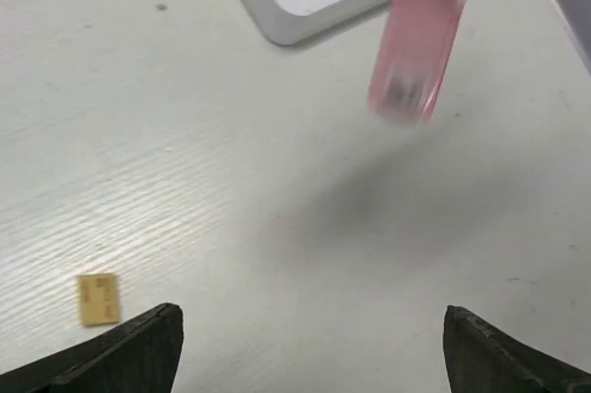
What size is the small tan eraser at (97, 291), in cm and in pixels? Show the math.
Physical span ≈ 3.2 cm
Endpoints: (96, 273), (100, 323)
Span in the image = √((100 − 96)² + (323 − 273)²) = 50 px
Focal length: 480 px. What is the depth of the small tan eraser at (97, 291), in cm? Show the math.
Distance from the camera = focal length × physical span ÷ span in the image = 480 × 3.2 ÷ 50 = 30.7 cm
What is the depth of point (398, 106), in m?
0.18
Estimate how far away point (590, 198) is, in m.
0.49
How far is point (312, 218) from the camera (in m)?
0.38
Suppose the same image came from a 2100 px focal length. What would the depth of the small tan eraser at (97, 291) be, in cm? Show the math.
Distance from the camera = focal length × physical span ÷ span in the image = 2100 × 3.2 ÷ 50 = 134.4 cm
